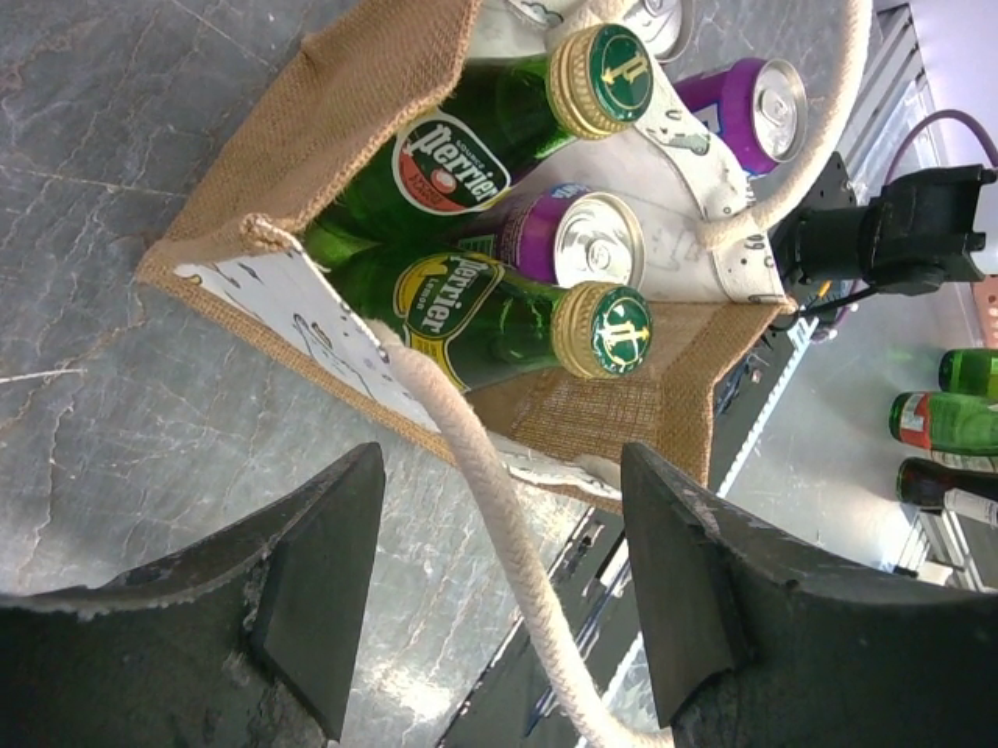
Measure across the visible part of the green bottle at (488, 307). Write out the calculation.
Physical size ~ 4.6 cm
Edge pixels: (470, 389), (499, 262)
Size in pixels = sqrt((499 - 470)**2 + (389 - 262)**2) = 130 px
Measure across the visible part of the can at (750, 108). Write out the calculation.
Physical size ~ 5.8 cm
Edge pixels: (730, 67), (778, 165)
Size in pixels = sqrt((778 - 730)**2 + (165 - 67)**2) = 109 px
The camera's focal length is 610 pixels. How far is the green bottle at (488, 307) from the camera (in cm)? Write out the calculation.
Distance from the camera = focal length * physical size / size in pixels = 610 * 4.6 / 130 = 21.6 cm
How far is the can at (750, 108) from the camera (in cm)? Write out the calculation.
Distance from the camera = focal length * physical size / size in pixels = 610 * 5.8 / 109 = 32.5 cm
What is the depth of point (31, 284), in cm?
23.7
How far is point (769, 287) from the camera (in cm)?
27.2
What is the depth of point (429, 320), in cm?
21.4
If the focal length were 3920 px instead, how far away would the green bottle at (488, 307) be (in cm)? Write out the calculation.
Distance from the camera = focal length * physical size / size in pixels = 3920 * 4.6 / 130 = 138.7 cm
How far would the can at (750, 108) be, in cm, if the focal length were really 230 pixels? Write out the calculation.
Distance from the camera = focal length * physical size / size in pixels = 230 * 5.8 / 109 = 12.2 cm
